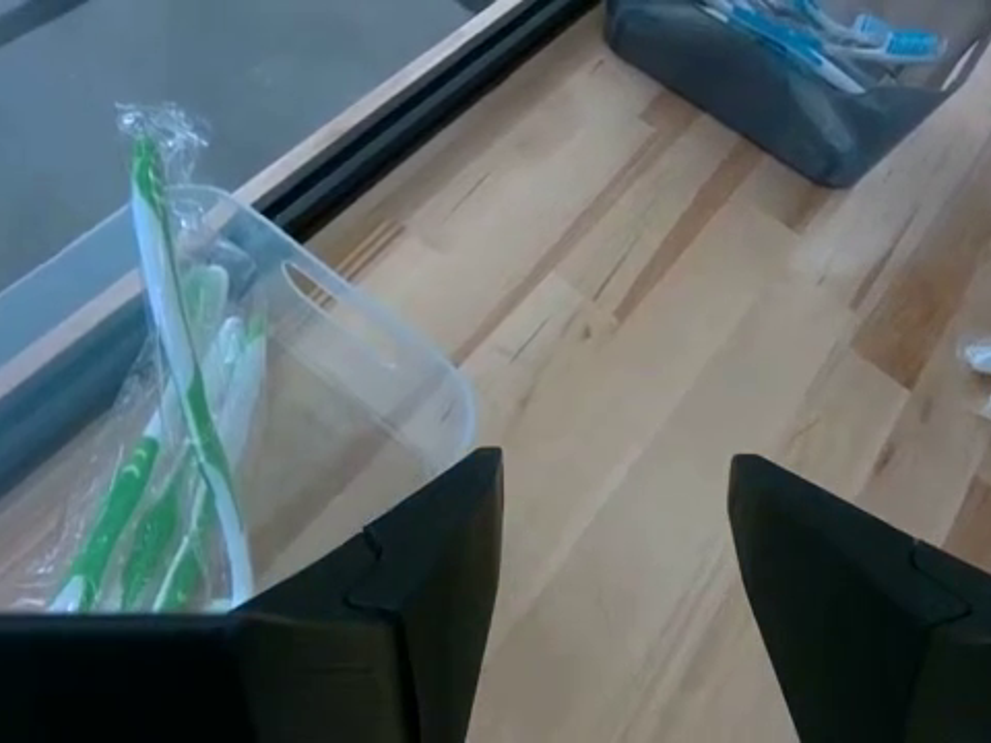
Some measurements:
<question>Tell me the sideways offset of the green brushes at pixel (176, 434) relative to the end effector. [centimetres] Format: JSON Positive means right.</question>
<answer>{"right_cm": -14.3}</answer>
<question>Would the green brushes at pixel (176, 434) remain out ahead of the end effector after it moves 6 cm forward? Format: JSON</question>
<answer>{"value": true}</answer>
